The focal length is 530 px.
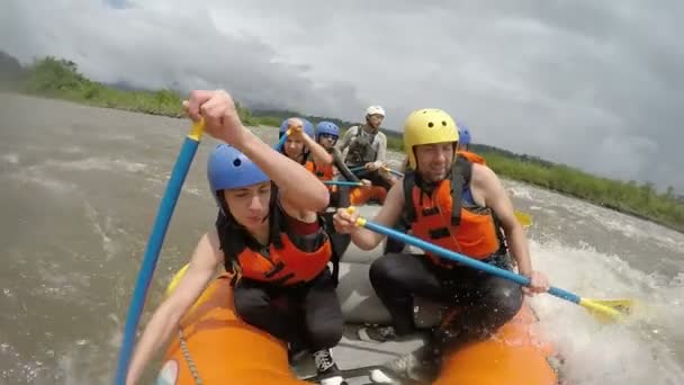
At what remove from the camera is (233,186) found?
230 cm

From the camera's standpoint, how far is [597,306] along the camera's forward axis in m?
3.04

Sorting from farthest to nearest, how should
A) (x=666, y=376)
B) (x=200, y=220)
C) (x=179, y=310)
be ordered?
(x=200, y=220) → (x=666, y=376) → (x=179, y=310)

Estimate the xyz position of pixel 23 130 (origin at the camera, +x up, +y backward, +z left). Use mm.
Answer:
(1382, -11836, 7061)

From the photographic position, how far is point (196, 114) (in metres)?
1.65

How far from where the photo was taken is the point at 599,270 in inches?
280

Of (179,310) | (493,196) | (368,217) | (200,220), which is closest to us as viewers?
(179,310)

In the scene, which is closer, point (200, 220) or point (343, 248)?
point (343, 248)

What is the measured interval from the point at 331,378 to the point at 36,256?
11.7 ft

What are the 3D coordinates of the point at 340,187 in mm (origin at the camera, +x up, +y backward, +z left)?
(59, -6266, 20)

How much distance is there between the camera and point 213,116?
1643mm

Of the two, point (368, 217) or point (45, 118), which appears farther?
point (45, 118)

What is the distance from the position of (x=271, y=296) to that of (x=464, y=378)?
1.03 m

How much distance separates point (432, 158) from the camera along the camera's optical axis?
2.97m

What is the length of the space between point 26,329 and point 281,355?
2.20m

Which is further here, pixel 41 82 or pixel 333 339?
pixel 41 82

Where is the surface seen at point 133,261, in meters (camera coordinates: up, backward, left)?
(-0.68, -5.27, 2.06)

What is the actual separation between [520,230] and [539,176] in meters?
20.8

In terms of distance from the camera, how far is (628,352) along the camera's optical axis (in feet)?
10.7

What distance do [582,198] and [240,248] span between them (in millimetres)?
19834

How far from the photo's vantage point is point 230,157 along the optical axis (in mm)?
2309

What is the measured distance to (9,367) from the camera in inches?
127

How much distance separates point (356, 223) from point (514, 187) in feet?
56.7
